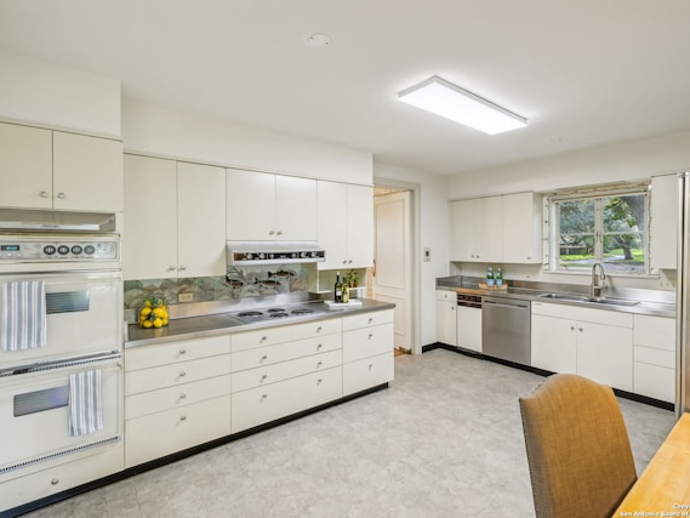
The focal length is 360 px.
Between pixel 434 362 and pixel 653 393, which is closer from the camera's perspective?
pixel 653 393

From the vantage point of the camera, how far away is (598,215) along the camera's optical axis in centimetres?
446

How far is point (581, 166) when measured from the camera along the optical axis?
4.24 m

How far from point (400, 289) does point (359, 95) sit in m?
3.23

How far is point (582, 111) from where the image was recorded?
296cm

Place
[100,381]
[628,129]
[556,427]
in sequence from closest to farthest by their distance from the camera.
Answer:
[556,427], [100,381], [628,129]

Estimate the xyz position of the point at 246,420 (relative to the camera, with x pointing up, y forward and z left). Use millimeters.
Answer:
(-1285, 2869, 785)

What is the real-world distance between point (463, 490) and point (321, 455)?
986mm

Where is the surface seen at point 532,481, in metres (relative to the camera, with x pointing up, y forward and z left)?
(-0.64, 1.06, -0.54)

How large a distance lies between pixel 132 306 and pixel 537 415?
2900mm

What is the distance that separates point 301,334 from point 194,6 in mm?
2407

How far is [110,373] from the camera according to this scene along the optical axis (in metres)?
2.25

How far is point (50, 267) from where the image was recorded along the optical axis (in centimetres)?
205

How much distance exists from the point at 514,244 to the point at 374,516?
152 inches

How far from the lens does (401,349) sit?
5332 mm

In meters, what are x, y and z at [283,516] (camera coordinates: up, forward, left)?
(-1.47, 2.07, 0.36)

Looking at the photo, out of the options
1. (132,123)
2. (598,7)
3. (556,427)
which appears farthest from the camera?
(132,123)

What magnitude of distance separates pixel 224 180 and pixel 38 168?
127cm

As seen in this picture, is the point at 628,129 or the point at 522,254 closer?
the point at 628,129

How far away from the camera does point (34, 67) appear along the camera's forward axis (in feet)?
6.79

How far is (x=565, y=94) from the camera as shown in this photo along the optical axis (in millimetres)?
2638

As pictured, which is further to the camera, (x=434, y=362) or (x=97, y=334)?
(x=434, y=362)

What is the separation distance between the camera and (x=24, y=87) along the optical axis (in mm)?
2039
